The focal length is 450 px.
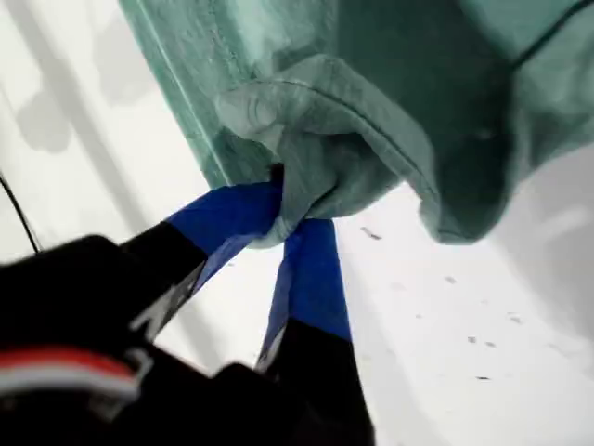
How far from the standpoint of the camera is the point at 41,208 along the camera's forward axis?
40.2cm

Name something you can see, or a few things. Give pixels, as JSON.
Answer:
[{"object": "tshirt", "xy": [371, 101]}]

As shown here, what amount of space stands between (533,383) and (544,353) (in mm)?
26

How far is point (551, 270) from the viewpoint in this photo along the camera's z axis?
0.706ft

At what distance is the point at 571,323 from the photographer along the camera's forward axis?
22.7 cm

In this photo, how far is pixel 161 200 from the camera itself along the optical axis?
0.33m

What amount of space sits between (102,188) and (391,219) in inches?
8.94

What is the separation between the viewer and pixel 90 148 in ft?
1.06

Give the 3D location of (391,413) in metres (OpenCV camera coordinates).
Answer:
(0.070, 0.137, 0.331)

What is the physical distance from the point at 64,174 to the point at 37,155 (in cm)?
2.4

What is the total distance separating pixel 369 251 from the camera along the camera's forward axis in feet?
0.85

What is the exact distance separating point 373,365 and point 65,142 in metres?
0.27

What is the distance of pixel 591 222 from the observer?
19.4cm

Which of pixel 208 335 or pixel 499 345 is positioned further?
pixel 208 335

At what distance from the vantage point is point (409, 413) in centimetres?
32.1

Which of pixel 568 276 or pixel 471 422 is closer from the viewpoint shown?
pixel 568 276

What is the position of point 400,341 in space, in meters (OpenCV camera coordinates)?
(0.067, 0.075, 0.289)
